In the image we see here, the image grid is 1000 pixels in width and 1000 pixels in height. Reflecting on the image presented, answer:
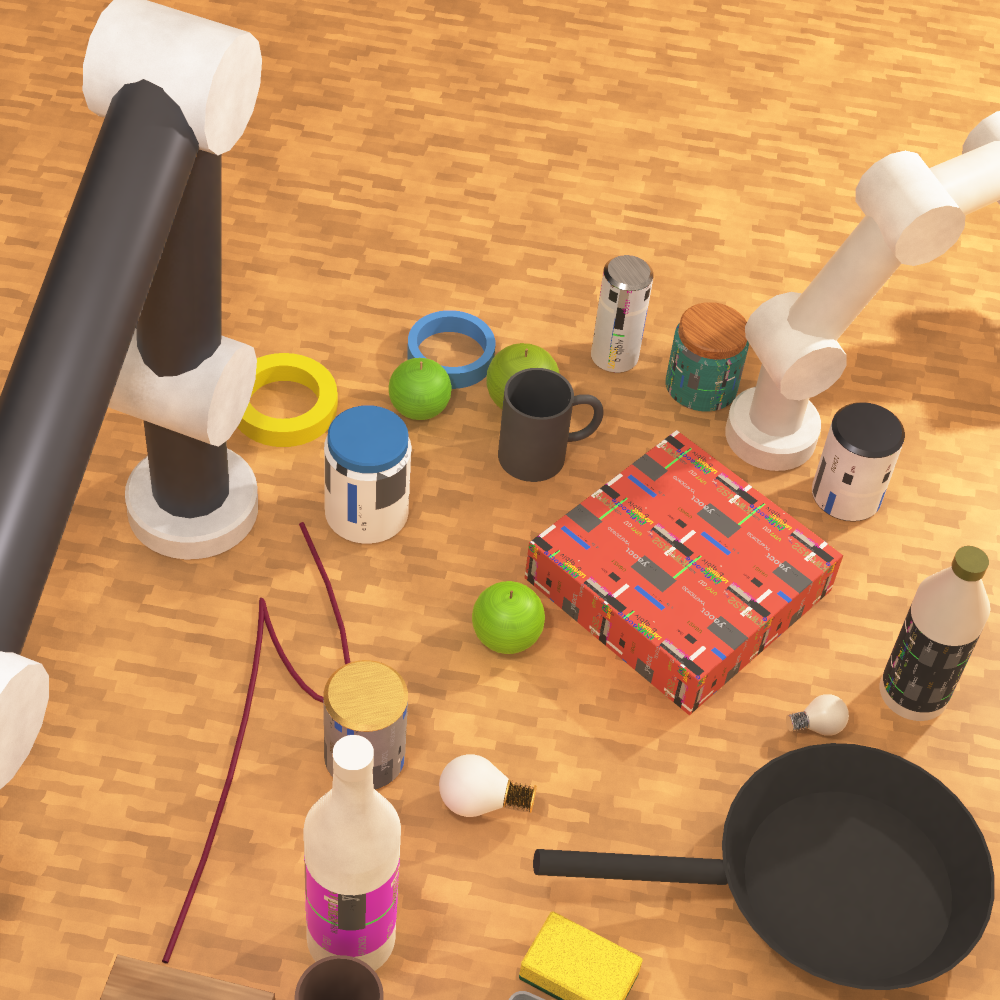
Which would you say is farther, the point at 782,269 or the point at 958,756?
the point at 782,269

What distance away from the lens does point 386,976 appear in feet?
5.126

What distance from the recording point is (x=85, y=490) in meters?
1.871

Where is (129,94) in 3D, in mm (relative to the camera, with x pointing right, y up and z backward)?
(-289, 316, -1436)

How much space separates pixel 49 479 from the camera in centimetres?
133.2

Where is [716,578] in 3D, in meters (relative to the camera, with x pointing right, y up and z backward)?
(0.209, -0.076, -1.779)

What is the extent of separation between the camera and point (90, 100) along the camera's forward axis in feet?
4.820

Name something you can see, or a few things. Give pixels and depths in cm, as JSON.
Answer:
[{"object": "can", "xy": [857, 461], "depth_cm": 183.8}, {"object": "bulb", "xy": [821, 716], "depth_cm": 172.0}]

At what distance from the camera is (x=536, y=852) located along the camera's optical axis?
1.571m

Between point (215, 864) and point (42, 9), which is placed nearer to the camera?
point (215, 864)

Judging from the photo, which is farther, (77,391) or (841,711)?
(841,711)

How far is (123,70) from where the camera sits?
1.440m

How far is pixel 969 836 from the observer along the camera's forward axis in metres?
1.645

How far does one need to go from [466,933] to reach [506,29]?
127.6 cm

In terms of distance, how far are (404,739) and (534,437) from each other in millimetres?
370

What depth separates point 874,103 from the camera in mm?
2355

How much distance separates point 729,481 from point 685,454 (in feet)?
0.177

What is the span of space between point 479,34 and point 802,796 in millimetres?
1158
